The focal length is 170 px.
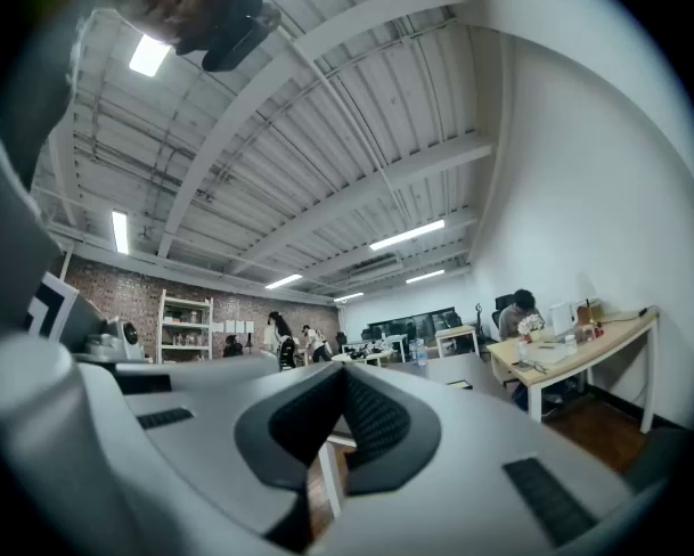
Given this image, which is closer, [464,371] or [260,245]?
[464,371]

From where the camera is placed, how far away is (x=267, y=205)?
2321 millimetres

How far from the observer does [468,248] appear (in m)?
4.03

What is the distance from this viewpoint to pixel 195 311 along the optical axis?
9.492 ft

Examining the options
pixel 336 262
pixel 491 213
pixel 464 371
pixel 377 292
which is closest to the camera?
pixel 464 371

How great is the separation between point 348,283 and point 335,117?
429.7cm

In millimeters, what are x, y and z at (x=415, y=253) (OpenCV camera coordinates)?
(1972, -702, 4739)

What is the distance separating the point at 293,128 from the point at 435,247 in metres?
4.51

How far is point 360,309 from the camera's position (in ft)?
18.95

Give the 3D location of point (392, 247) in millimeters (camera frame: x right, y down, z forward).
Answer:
(1014, -670, 3718)

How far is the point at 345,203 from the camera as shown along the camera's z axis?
7.129 feet

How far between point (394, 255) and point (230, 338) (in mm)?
4163

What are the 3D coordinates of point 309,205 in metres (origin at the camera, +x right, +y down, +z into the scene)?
(-0.579, -1.113, 2.490)

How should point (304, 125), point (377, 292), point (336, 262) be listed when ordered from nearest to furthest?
1. point (304, 125)
2. point (336, 262)
3. point (377, 292)

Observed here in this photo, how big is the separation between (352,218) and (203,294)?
3.81 m

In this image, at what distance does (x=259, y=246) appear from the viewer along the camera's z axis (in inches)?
121.27

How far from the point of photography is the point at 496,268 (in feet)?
9.32

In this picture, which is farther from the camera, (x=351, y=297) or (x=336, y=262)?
(x=351, y=297)

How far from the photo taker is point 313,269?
4579mm

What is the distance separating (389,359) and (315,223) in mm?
4509

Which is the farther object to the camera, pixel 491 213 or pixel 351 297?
pixel 351 297

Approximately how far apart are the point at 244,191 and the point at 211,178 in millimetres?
473

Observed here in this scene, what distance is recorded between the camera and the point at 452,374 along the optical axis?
0.90 meters
